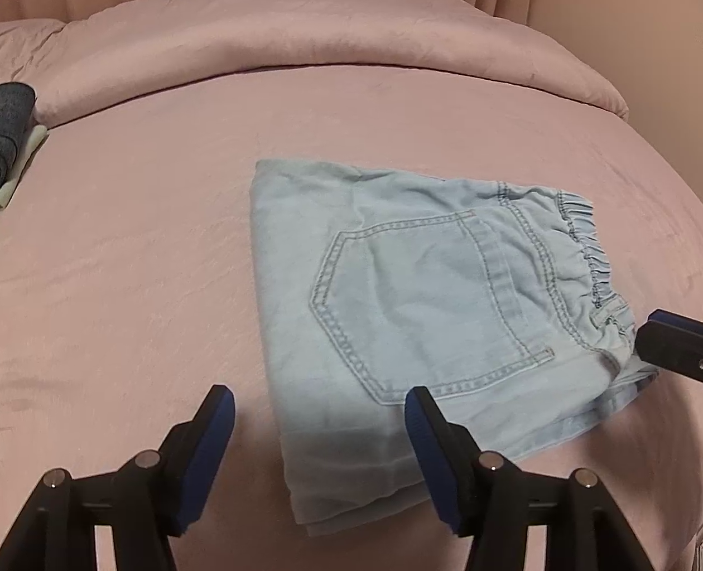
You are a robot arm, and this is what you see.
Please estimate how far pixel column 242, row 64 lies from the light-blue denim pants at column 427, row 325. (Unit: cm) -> approximately 43.6 centimetres
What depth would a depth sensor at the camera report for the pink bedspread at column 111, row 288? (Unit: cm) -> approximately 17.4 centimetres
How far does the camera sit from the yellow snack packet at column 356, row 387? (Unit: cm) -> I can't see the yellow snack packet here.
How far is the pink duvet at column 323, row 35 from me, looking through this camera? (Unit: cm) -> approximately 38.7 centimetres
